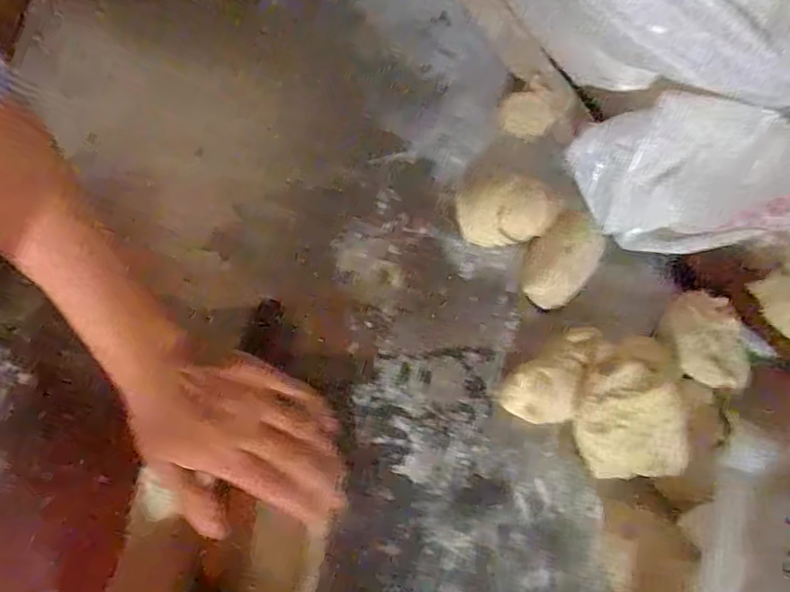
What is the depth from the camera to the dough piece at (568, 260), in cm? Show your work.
Opposite edges: (524, 295), (596, 224)
Real size across the view ≈ 8.1 cm
Size in the image = √((596 - 524)² + (295 - 224)²) = 101 px
Focal length ≈ 590 px
Distance = focal length · real size / size in the image = 590 · 8.1 / 101 = 47.3 cm
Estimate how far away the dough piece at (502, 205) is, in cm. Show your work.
Opposite edges: (454, 207), (563, 207)
Real size across the view ≈ 9.0 cm
Size in the image = 563 - 454 = 109 px
Distance = focal length · real size / size in the image = 590 · 9.0 / 109 = 48.7 cm
